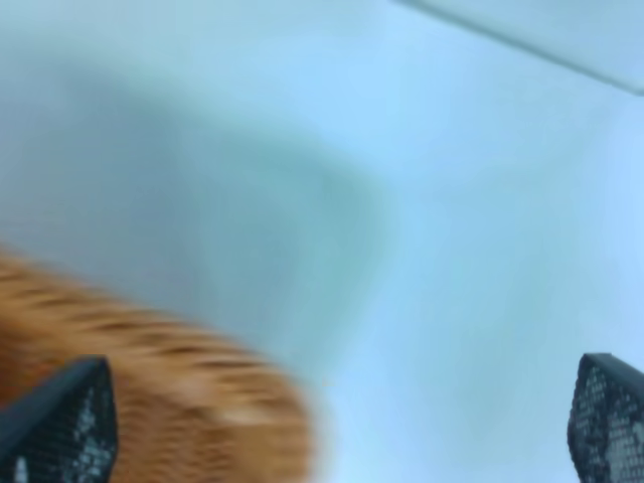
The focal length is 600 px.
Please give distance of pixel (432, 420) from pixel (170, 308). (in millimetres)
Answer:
143 mm
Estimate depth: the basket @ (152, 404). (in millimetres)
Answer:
289 mm
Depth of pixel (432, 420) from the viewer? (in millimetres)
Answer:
305 mm
